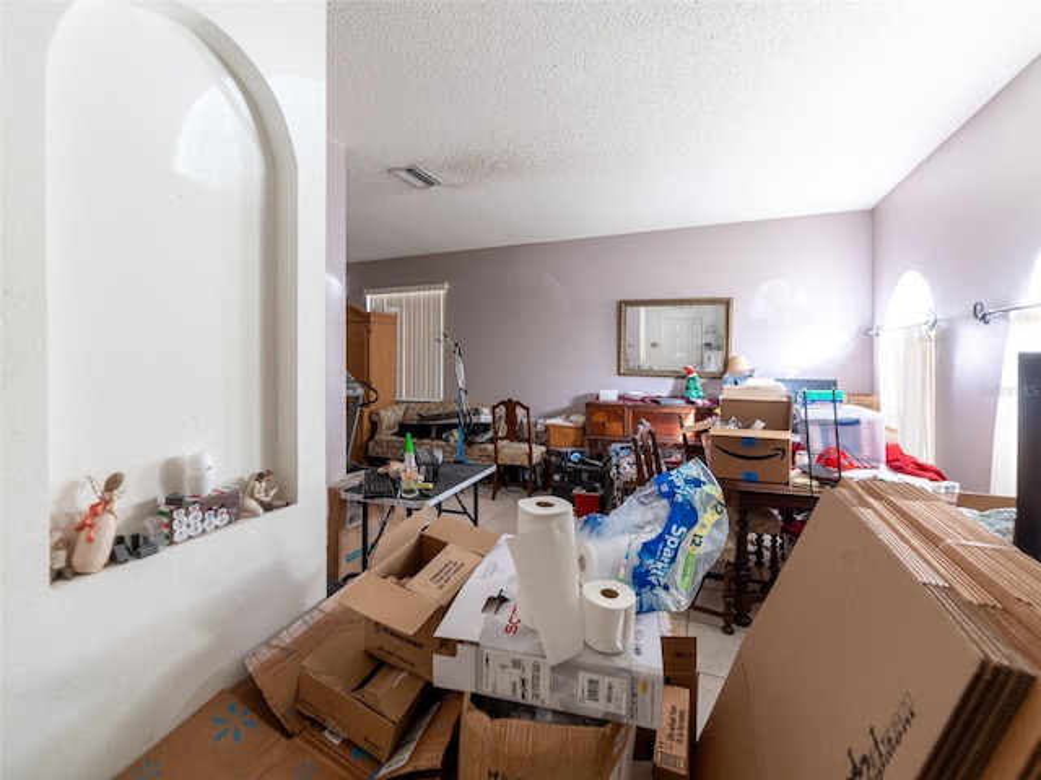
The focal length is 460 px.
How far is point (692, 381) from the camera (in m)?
4.49
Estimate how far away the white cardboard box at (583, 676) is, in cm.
91.1
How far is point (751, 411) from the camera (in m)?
2.51
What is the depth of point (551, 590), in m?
0.95
